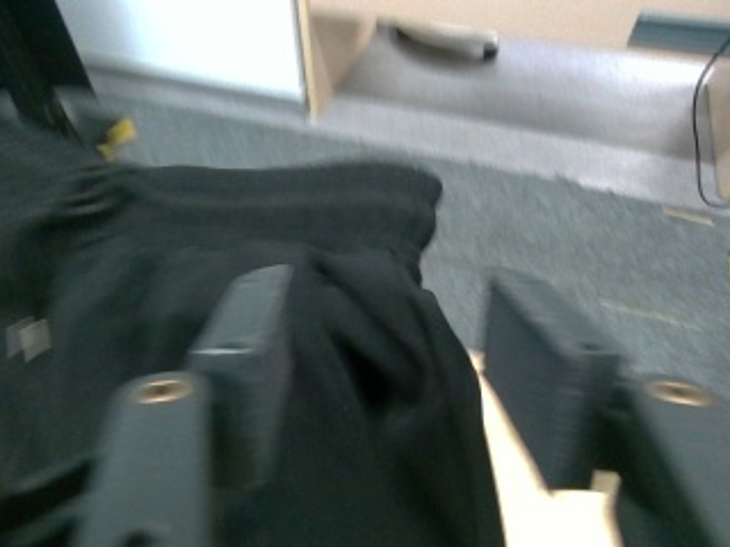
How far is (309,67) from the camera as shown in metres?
1.357

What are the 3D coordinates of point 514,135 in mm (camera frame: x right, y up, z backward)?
(410, 380, -1380)

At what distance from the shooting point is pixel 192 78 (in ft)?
5.061

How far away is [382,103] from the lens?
1483 millimetres

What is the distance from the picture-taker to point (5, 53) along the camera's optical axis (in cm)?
120.0

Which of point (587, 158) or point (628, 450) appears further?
point (587, 158)

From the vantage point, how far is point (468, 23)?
1.149 meters

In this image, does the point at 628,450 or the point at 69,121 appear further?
the point at 69,121

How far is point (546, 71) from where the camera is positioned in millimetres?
1560

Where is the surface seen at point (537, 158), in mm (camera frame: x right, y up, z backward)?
(452, 303, -1322)

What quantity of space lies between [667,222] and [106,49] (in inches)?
66.92

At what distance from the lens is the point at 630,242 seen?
1.145 meters

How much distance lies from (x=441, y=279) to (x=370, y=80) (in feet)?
2.581

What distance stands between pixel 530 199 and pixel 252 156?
0.742m

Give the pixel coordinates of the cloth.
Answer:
[363,331]

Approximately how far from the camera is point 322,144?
137.6 centimetres

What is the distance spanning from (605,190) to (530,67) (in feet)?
1.843
